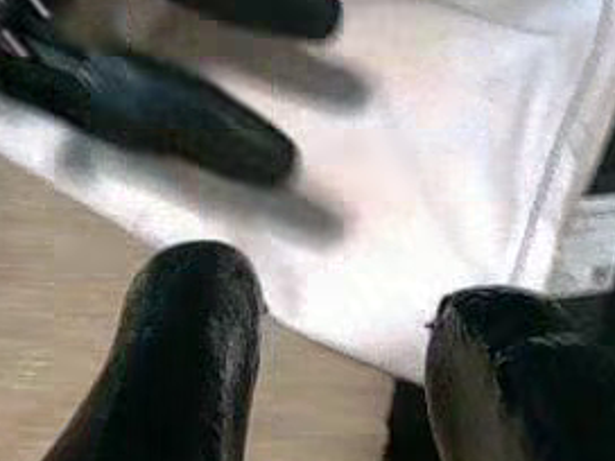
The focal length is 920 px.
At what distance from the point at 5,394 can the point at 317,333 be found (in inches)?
5.71

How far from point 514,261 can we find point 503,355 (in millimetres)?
255

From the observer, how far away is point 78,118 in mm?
238

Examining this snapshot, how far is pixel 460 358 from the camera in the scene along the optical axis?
0.304 ft

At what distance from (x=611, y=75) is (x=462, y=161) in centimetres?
6.1

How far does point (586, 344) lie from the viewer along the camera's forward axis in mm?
81

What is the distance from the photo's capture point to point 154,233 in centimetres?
33.2

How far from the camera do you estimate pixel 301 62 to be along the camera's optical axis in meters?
0.32

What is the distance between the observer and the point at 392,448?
397 mm

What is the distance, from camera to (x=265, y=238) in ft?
1.07

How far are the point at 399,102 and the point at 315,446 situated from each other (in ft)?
0.52

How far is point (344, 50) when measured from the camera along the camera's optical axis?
12.73 inches

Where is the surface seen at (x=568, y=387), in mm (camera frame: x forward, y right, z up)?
(74, 21, -12)

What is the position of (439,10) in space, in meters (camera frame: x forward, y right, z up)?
(0.333, 0.048, 0.080)

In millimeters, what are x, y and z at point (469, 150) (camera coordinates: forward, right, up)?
(324, 57, 29)

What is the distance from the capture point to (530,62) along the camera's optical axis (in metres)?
0.32
